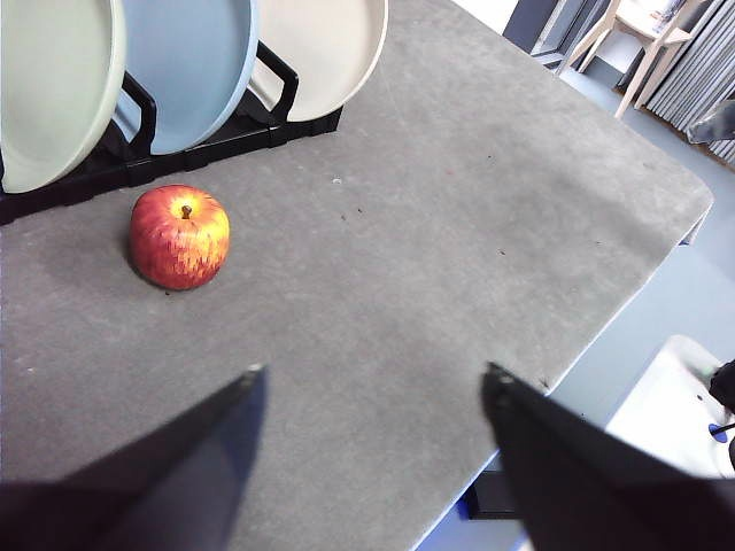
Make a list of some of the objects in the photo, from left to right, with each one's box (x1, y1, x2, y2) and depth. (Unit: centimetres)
- black dish rack: [0, 42, 341, 225], 45.7 cm
- blue plate: [114, 0, 258, 155], 46.5 cm
- red apple: [130, 185, 230, 290], 37.4 cm
- cream plate: [250, 0, 388, 122], 56.6 cm

